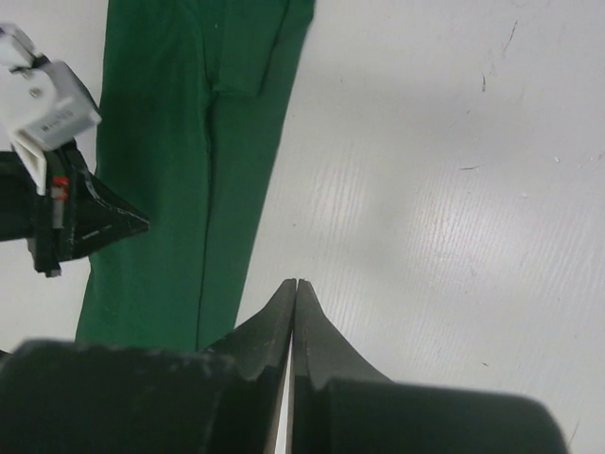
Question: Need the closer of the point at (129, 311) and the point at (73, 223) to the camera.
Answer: The point at (73, 223), it seems.

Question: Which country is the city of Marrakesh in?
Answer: Marrakesh is in Morocco.

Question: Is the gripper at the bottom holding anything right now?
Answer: No, nothing is visibly held in it.

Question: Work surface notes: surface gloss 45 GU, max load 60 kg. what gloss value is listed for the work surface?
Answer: 45 GU

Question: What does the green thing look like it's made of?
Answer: It looks like fabric.

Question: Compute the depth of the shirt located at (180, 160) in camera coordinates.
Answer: About 38.0 cm from the camera.

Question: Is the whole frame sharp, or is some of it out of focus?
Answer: Some of it is soft, with the dark parts along the bottom edge looking blurry.

